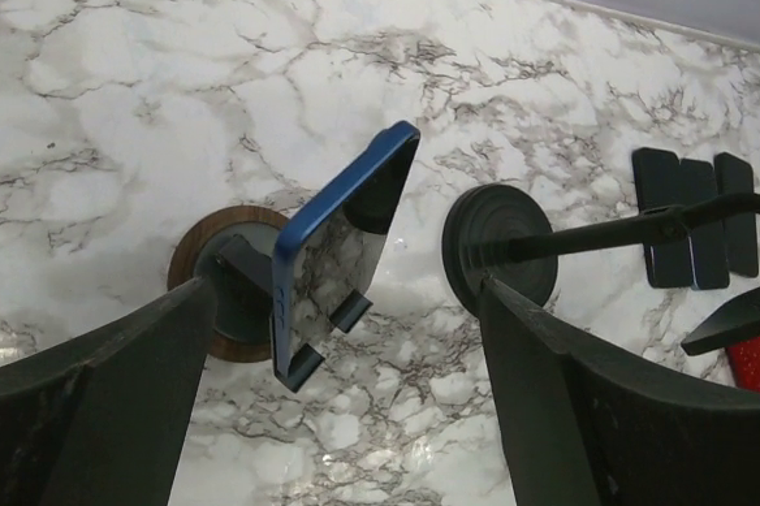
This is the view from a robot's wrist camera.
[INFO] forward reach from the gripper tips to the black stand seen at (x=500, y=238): 164 mm
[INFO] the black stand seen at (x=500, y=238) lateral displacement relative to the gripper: right by 109 mm
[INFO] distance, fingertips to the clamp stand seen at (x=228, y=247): 155 mm
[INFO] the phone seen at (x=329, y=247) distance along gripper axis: 26 mm
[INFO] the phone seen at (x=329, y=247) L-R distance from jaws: left by 6 mm
